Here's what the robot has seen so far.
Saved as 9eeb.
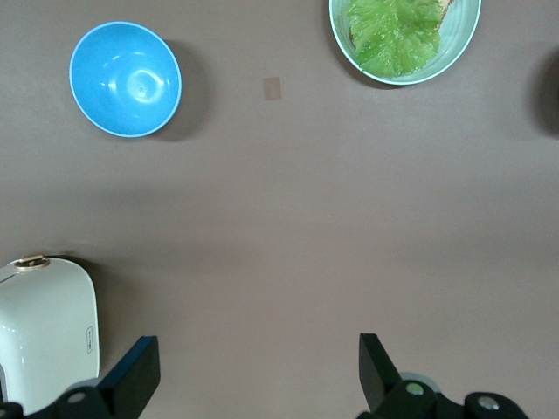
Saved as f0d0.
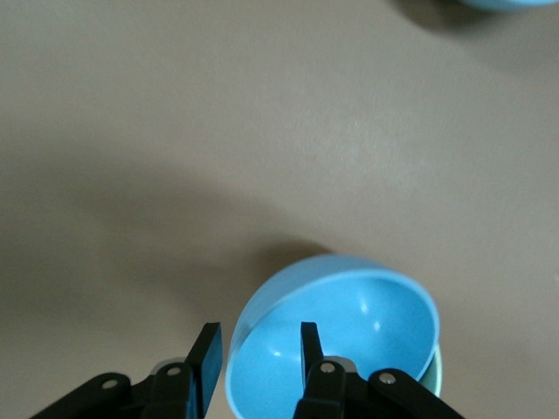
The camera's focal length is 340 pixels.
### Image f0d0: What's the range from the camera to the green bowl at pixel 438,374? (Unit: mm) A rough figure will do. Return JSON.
{"result_mm": 235}

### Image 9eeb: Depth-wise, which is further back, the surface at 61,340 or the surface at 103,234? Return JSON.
{"result": "surface at 103,234"}

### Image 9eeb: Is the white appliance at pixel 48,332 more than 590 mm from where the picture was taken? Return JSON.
{"result": false}

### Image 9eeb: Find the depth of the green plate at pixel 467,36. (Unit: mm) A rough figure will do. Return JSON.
{"result_mm": 444}

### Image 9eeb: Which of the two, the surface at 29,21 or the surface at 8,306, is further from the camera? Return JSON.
{"result": "surface at 29,21"}

